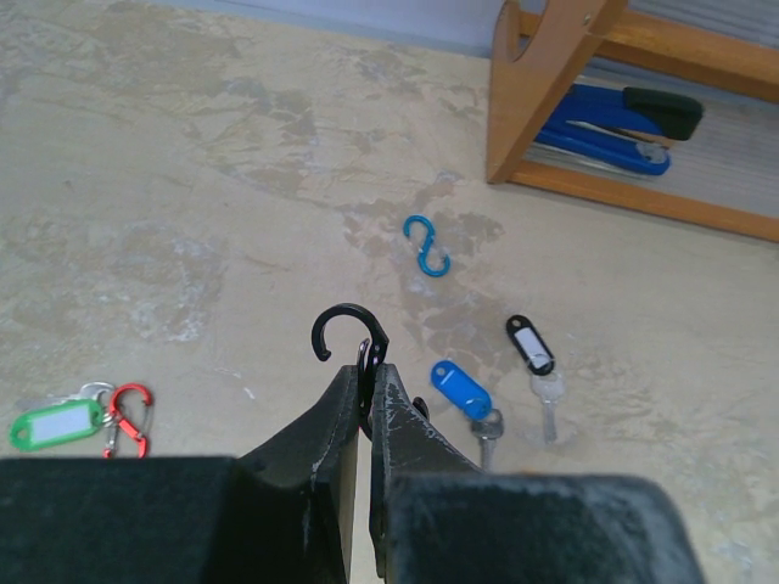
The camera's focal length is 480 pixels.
> I'm curious how wide the green tag is.
2.2 cm
> I'd like to know the distance between the green tag seen at column 71, row 420 and the red hook seen at column 115, row 413.
2.4 cm
> Can you tell how far the red hook seen at column 115, row 413 is from the camera?
27.9 cm
> Which is farther out, the blue S-shaped hook seen at column 422, row 219 or the green tag?
The blue S-shaped hook
